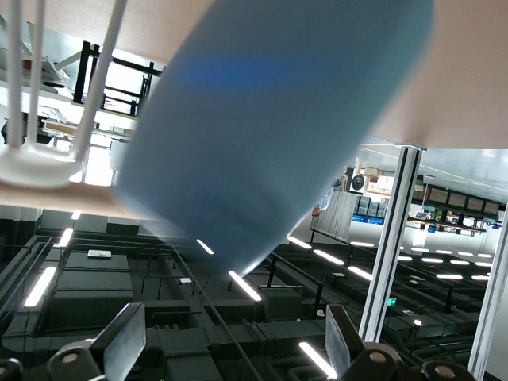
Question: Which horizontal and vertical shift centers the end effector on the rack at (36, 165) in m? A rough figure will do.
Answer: 0.08 left, 0.08 up

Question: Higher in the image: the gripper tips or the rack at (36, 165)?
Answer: the rack at (36, 165)

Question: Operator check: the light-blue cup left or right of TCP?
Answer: right

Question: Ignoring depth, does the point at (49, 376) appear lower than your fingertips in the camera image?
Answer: yes

